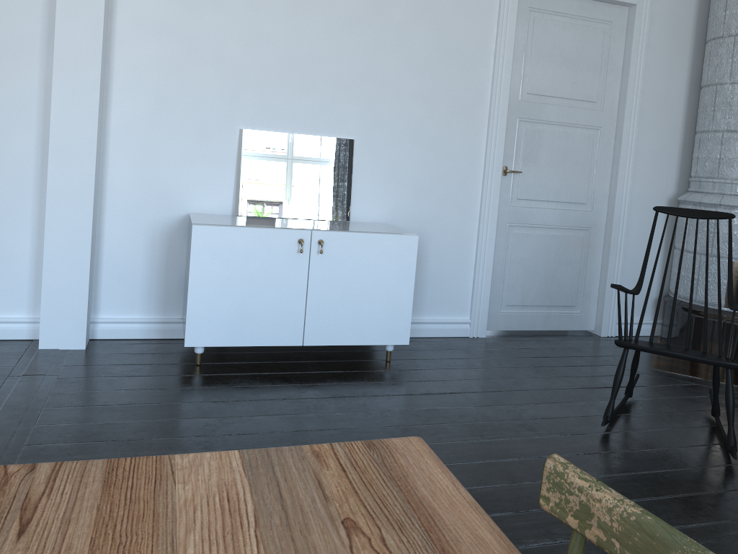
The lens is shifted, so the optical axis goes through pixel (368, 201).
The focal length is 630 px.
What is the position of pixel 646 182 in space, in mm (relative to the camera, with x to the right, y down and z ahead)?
(2011, -138, 4593)

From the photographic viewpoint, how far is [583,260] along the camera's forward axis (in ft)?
14.9

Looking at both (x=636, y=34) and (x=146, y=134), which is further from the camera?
(x=636, y=34)

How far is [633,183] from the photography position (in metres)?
4.56

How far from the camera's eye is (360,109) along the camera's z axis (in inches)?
154

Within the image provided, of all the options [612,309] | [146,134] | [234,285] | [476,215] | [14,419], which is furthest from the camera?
[612,309]

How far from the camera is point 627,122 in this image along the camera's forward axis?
4.46 m

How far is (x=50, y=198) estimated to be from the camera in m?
3.24

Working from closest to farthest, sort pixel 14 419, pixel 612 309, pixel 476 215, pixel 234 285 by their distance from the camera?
1. pixel 14 419
2. pixel 234 285
3. pixel 476 215
4. pixel 612 309

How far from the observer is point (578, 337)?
4463 mm

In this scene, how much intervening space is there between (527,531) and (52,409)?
1.90 meters

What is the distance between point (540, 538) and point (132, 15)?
123 inches

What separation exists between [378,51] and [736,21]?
7.80ft

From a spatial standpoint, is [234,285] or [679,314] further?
[679,314]

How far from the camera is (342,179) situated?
3877 mm

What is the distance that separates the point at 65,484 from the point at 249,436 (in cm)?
186

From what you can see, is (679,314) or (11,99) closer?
(11,99)

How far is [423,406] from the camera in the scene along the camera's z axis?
2958mm

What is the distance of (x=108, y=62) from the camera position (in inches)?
136

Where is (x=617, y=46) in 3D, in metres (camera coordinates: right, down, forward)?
(1.75, -1.09, 4.48)

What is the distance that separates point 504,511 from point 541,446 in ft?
1.93

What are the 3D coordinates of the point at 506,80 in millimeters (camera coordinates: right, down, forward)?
(898, -790, 4151)

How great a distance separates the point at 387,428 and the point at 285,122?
1.88 meters
